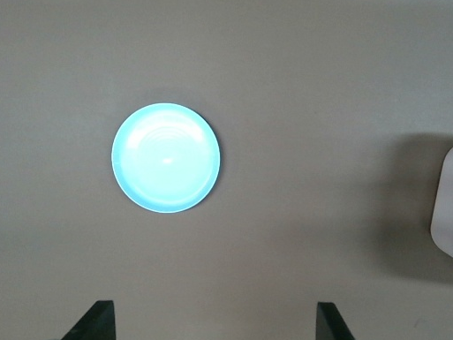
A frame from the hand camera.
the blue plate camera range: 58.7 centimeters
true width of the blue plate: 18.2 centimeters
